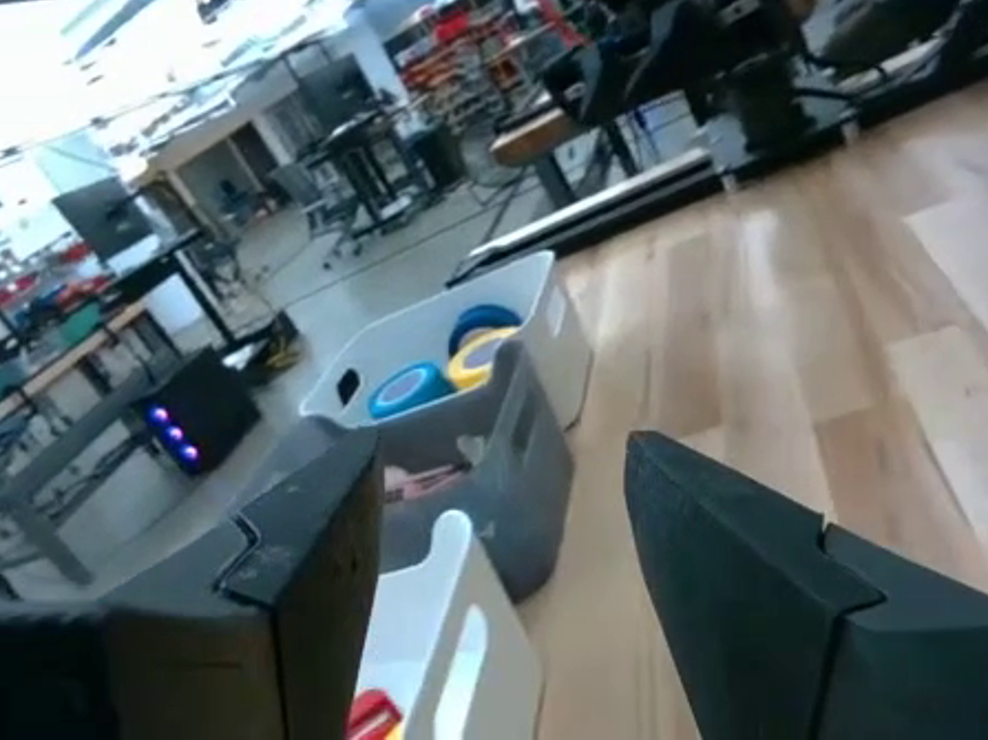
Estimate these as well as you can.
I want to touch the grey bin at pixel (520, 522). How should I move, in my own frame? 0.021 metres right; 0.141 metres down; 0.200 metres forward.
